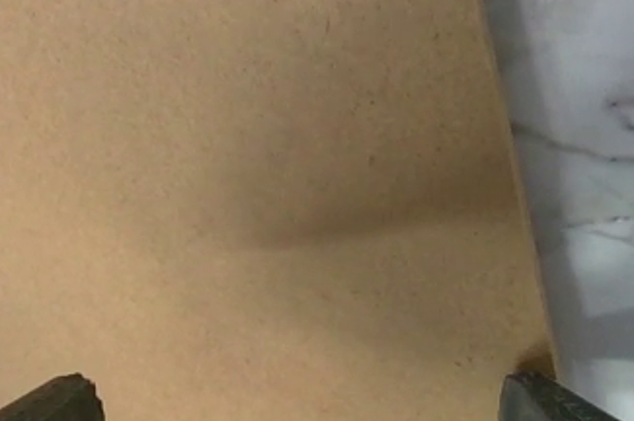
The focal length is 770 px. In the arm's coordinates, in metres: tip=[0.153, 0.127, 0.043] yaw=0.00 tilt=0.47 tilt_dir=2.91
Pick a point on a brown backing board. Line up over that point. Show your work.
Brown backing board: pixel (123, 102)
Spot straight below the gripper: (355, 307)
Offset right in the image ~ -0.053 m
Offset up in the image ~ 0.037 m
Image right, in the arm's axes = (cos(yaw), sin(yaw)) = (cos(0.00), sin(0.00)) = (1.000, 0.000)
Image up, in the arm's axes = (-sin(yaw), cos(yaw)) = (0.000, 1.000)
Move = offset right * image right + offset up * image up = -0.053 * (1.000, 0.000) + 0.037 * (0.000, 1.000) = (-0.053, 0.037) m
New position = tip + move = (0.153, 0.127) + (-0.053, 0.037) = (0.100, 0.164) m
Length of the move = sqrt((-0.053)**2 + 0.037**2) = 0.065 m
Already lined up (within 0.02 m)? 0.065 >= 0.02, so no
